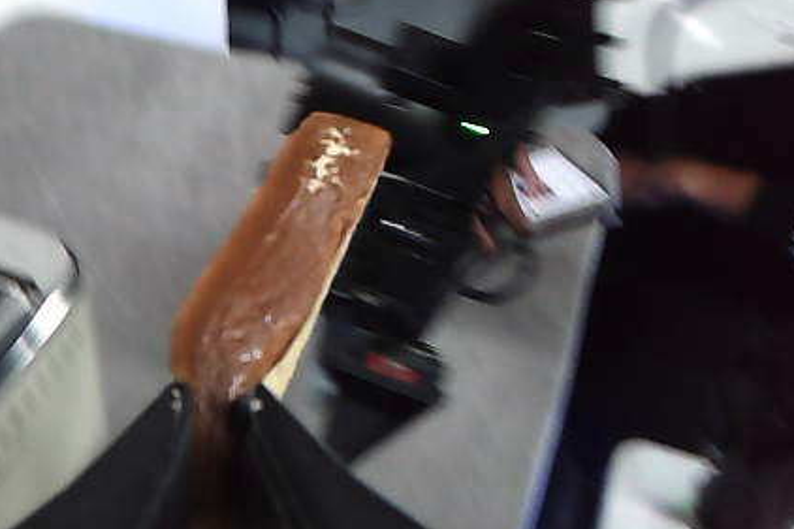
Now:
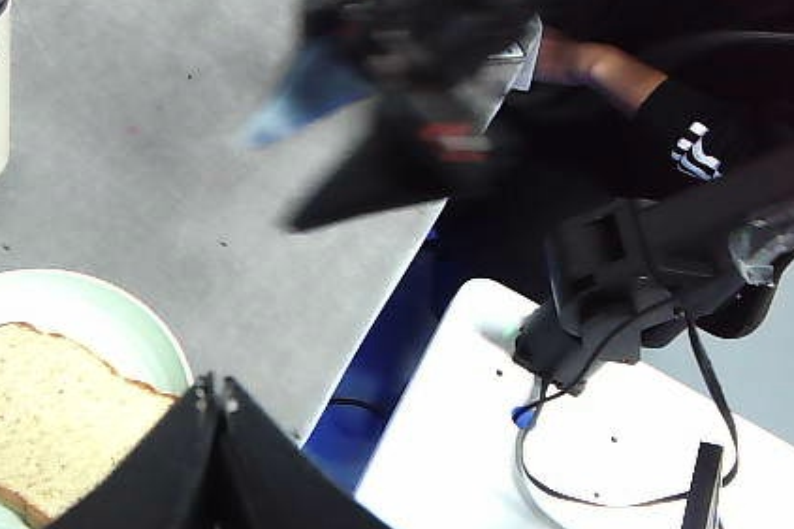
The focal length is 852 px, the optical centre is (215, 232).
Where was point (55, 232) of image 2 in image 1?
hidden
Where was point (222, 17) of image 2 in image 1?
hidden
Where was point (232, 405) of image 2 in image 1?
on the gripper
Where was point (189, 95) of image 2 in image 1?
hidden
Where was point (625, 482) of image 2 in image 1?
out of view
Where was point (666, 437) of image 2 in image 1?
out of view
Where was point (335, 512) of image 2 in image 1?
on the gripper
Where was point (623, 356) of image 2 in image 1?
out of view
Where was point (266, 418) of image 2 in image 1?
on the gripper
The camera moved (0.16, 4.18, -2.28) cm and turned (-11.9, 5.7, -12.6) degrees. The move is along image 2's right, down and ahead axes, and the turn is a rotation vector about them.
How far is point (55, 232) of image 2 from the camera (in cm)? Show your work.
Same point in image 1: hidden, so can't triangulate
Depth by eye ~ 64.4 cm
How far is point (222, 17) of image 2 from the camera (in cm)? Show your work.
Same point in image 1: hidden, so can't triangulate
Depth by eye ~ 83.0 cm
